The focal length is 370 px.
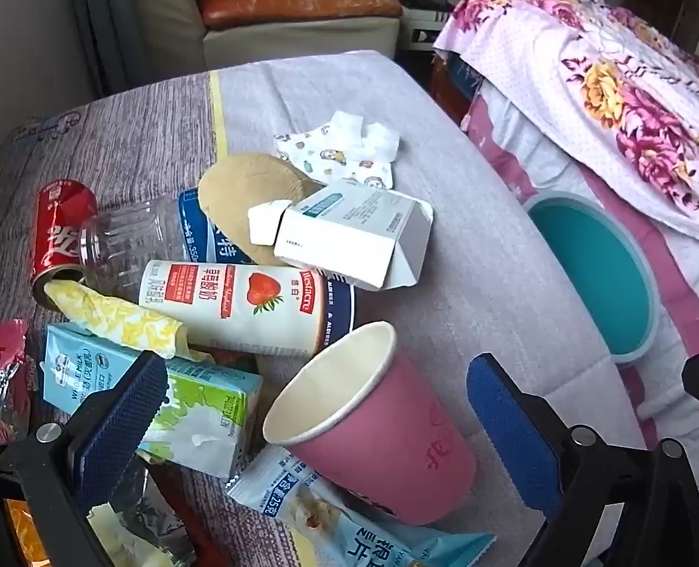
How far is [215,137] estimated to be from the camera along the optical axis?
32.8cm

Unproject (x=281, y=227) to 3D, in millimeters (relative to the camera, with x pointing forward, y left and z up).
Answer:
(188, 35, 29)

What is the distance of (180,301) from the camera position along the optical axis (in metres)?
0.17

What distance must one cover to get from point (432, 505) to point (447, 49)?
877mm

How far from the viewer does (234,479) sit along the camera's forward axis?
6.46 inches

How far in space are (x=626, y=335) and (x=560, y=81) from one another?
40.9 centimetres

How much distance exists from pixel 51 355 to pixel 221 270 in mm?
111

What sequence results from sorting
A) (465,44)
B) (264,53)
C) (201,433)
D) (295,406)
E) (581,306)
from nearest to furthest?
(201,433) → (295,406) → (581,306) → (465,44) → (264,53)

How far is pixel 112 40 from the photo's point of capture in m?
0.69

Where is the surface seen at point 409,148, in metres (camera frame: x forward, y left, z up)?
(0.340, -0.060, 0.129)

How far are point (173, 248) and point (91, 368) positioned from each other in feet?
0.28

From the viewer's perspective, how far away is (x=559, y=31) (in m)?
0.50

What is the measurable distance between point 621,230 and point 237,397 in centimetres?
50.0

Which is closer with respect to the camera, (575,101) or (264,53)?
(575,101)

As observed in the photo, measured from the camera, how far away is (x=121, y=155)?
12.14 inches

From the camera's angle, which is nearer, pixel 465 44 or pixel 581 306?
pixel 581 306

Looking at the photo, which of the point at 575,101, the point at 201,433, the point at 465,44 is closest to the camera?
the point at 201,433

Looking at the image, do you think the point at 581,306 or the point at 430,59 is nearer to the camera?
the point at 581,306

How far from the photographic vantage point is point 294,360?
0.22 meters

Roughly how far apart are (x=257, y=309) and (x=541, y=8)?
0.86m

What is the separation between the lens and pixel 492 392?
0.10m

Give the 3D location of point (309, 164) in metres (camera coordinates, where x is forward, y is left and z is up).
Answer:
(0.302, 0.033, 0.100)

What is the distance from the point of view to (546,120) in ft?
1.73
